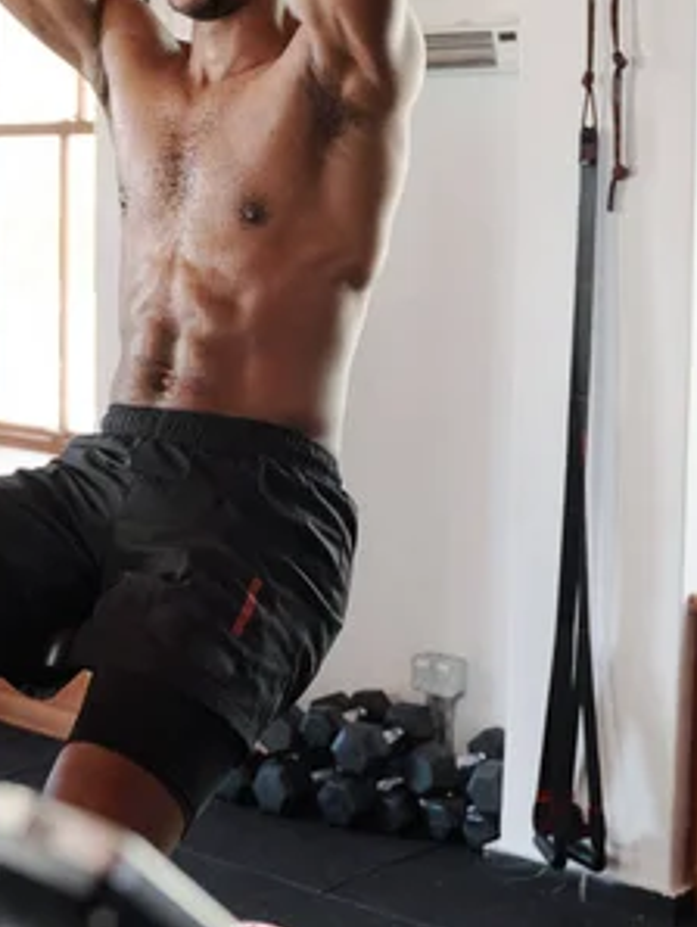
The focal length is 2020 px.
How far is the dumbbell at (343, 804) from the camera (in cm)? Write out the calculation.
Opposite edges: (316, 800), (377, 800)
True size ≈ 13.3 cm
Size in the image = 377 - 316 = 61 px
Depth = focal length · true size / size in the image = 2020 · 13.3 / 61 = 440.4 cm
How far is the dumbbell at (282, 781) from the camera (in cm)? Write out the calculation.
Opposite edges: (251, 785), (313, 785)
True size ≈ 13.8 cm
Size in the image = 313 - 251 = 62 px
Depth = focal length · true size / size in the image = 2020 · 13.8 / 62 = 449.6 cm
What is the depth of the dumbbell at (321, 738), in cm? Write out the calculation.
Opposite edges: (328, 702), (311, 767)
True size ≈ 15.1 cm
Size in the image = √((328 - 311)² + (767 - 702)²) = 67 px
Depth = focal length · true size / size in the image = 2020 · 15.1 / 67 = 455.3 cm
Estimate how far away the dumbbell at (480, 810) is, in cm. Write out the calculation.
Opposite edges: (486, 759), (479, 850)
True size ≈ 19.2 cm
Size in the image = √((486 - 479)² + (850 - 759)²) = 91 px
Depth = focal length · true size / size in the image = 2020 · 19.2 / 91 = 426.2 cm
